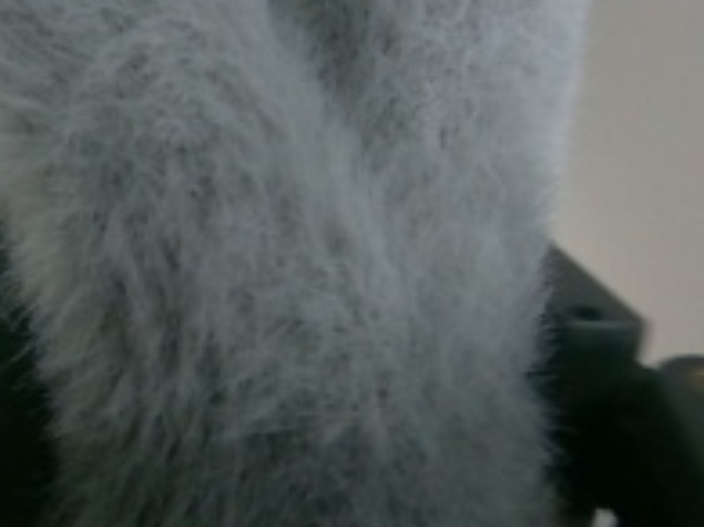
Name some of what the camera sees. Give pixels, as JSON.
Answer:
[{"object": "fuzzy grey mitten", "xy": [283, 283]}]

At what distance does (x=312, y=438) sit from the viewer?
0.073 m

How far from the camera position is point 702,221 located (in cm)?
22.7

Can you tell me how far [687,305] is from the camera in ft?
0.724

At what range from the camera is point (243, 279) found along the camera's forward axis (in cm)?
7.3

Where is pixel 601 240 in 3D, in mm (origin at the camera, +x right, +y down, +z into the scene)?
(58, -6, 203)

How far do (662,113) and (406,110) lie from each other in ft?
0.527

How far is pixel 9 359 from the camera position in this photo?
73 millimetres

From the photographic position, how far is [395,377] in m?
0.076

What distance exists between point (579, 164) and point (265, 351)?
0.480ft

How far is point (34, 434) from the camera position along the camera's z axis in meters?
0.075

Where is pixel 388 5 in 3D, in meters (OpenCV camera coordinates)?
(0.003, -0.026, 0.081)

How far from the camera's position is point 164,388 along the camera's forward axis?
0.072 metres
